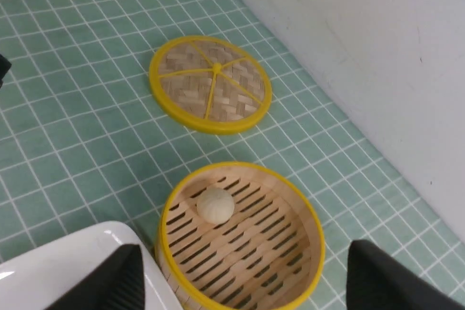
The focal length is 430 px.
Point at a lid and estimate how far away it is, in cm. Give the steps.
Position in the image: (210, 84)
Edges: (151, 62), (268, 108)
Size in pixels = sqrt((268 - 151)^2 + (108 - 62)^2) = 126 px
Physical size: about 22.1 cm
Distance = focal length * physical size / size in pixels = 430 * 22.1 / 126 = 75.4 cm
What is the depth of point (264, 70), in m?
0.852
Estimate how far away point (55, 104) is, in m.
0.677
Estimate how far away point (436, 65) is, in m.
0.658
